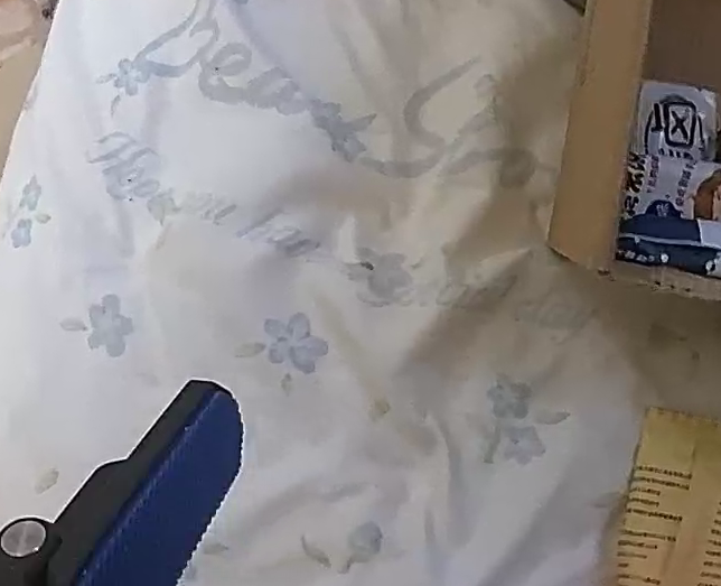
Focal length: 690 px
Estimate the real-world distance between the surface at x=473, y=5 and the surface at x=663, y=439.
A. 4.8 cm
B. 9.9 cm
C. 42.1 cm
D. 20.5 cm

D.

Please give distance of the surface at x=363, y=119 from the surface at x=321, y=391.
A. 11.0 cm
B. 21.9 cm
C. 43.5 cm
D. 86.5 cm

A.

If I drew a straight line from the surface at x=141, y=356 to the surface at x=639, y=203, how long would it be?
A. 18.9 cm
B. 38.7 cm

A.

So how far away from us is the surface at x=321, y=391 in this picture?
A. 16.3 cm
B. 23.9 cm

B.

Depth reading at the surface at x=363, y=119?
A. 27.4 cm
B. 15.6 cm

A.

